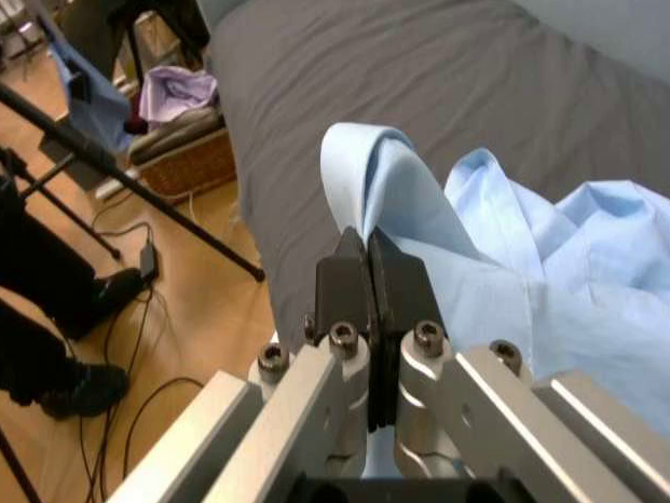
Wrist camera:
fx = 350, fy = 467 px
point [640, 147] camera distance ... 417 millimetres
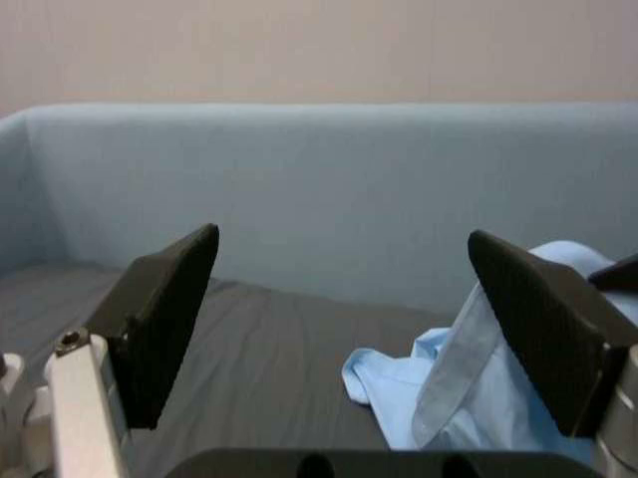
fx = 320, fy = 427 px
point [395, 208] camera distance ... 789 millimetres
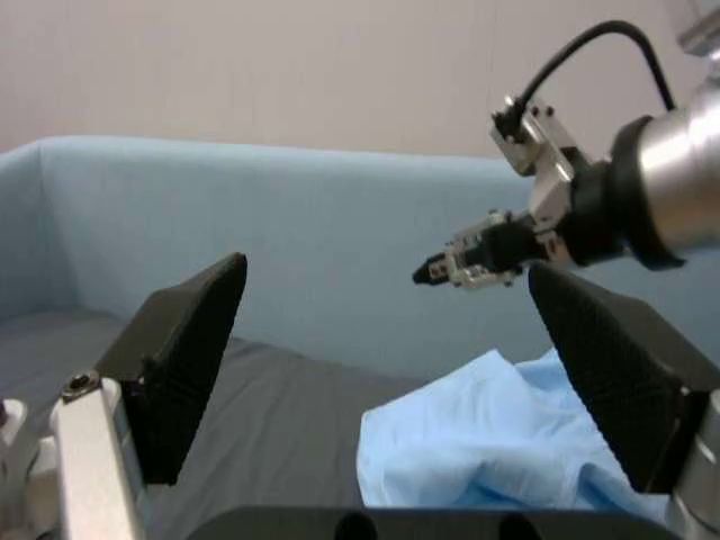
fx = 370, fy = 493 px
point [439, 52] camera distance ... 842 millimetres
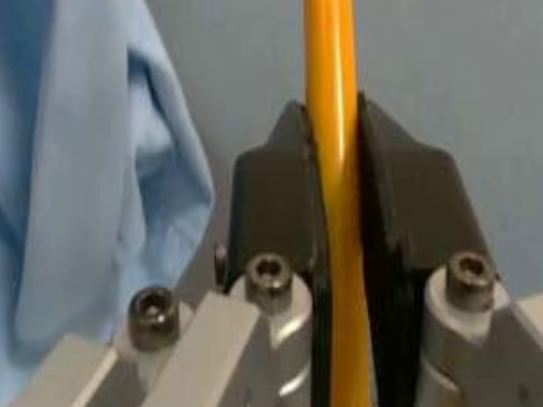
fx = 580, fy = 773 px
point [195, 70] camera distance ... 614 millimetres
